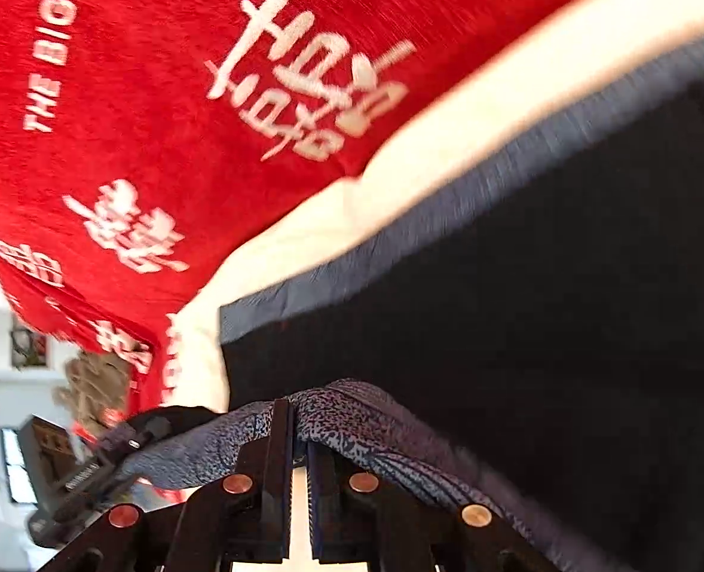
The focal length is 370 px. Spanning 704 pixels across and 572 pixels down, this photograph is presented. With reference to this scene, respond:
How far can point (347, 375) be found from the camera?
10.77 inches

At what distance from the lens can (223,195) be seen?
1.192 ft

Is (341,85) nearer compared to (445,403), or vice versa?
(445,403)

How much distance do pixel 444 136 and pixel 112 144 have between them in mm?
315

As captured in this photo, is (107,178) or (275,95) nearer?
(275,95)

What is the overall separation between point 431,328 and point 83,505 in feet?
0.960

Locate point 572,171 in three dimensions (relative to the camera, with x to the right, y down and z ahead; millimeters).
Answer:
(110, -57, 152)

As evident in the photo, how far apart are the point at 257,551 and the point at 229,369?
0.366 metres

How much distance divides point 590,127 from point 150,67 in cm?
30.9

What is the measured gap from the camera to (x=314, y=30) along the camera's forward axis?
19.8cm

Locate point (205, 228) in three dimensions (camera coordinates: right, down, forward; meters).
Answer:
(-0.173, -0.072, 0.415)

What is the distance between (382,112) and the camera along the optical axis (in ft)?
0.855

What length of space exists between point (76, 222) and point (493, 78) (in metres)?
0.531

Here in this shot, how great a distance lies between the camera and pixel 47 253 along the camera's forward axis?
0.508 metres

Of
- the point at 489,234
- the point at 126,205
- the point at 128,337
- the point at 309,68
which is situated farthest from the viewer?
the point at 128,337

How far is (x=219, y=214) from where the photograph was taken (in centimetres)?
39.3

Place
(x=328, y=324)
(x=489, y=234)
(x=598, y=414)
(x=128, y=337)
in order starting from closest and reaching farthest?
1. (x=598, y=414)
2. (x=489, y=234)
3. (x=328, y=324)
4. (x=128, y=337)

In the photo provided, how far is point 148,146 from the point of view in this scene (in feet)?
0.990

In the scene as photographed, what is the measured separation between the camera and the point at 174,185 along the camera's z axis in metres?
0.346

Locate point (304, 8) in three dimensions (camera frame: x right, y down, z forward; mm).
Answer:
(-22, -175, 181)

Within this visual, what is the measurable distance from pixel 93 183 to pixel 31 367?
2.886m

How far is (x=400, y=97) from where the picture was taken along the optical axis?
24.6 cm

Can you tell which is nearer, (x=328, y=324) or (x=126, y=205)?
(x=328, y=324)
